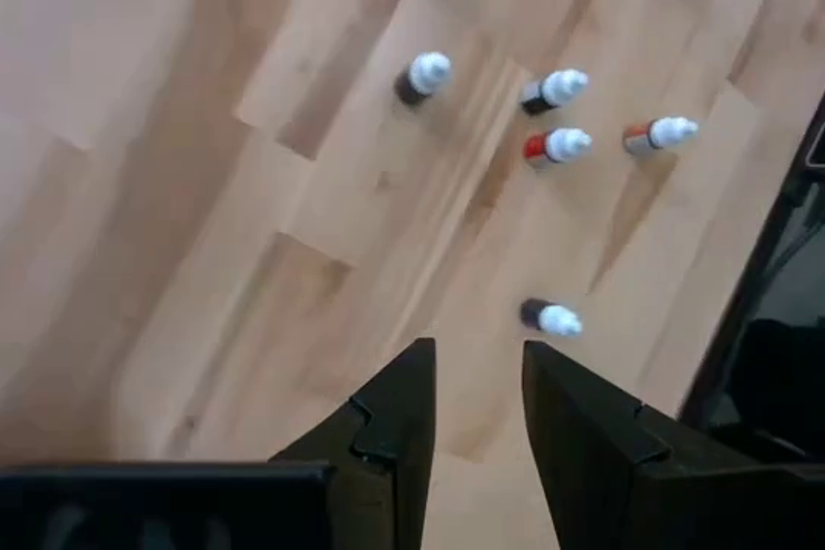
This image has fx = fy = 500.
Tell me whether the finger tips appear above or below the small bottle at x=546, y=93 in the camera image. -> In the camera image, the finger tips are below the small bottle at x=546, y=93.
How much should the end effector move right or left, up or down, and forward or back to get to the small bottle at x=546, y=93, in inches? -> Looks like 1.8 in right, 2.3 in up and 7.8 in forward.
